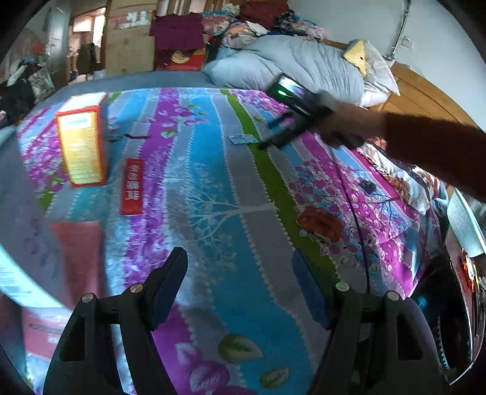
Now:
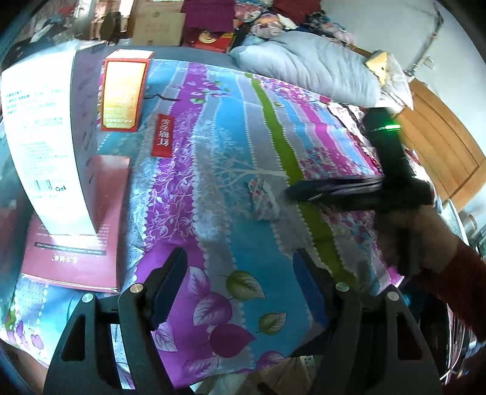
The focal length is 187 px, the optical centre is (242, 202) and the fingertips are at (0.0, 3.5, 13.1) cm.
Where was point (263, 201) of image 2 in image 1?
[250, 248]
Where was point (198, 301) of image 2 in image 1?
[192, 370]
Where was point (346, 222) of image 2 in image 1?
[348, 247]
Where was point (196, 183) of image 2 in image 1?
[170, 245]
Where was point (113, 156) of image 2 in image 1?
[81, 223]
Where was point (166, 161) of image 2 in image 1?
[138, 218]
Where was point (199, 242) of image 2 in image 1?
[182, 312]
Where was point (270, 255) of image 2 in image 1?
[263, 311]
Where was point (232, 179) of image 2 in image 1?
[212, 227]
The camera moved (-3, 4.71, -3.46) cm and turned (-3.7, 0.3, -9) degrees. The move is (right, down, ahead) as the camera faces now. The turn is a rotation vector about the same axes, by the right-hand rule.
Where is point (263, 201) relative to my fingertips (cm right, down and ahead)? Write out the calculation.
Match in image 1: (250, 248)
Lens distortion: small
Without the rotation = (250, 248) rotated by (3.7, -0.3, 9) degrees = (243, 236)
Disparity in y = 236 - 201 = 35 px
Pixels from centre = 236 - 202 = 34 px
Depth = (focal length * move down - pixels from centre * move ahead) / disparity = (187 * 4.71 - 34 * (-3.46)) / 35 = (880.77 - (-117.64)) / 35 = 998.41 / 35 = 28.5 cm
Right of the camera = (x - centre x) * depth / focal length = (263 - 242) * 28.5 / 187 = 3.2 cm
Down from the camera = (y - centre y) * depth / focal length = (201 - 202) * 28.5 / 187 = -0.2 cm
From the fingertips = (right, down, depth) - fingertips = (3.2, -0.2, 28.5) - (0.0, 3.5, 13.1) = (3.2, -3.7, 15.4) cm
Between the fingers? no
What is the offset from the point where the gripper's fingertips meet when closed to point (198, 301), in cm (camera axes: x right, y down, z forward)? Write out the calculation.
Match in image 1: (192, 370)
Lens distortion: too large to triangulate
Depth by eye ≈ 16.6 cm
Right of the camera ≈ -4.3 cm
Down from the camera ≈ 9.9 cm
From the fingertips = (right, down, depth) - fingertips = (-4.3, 9.9, 16.6) - (0.0, 3.5, 13.1) = (-4.3, 6.4, 3.5) cm
Between the fingers? no
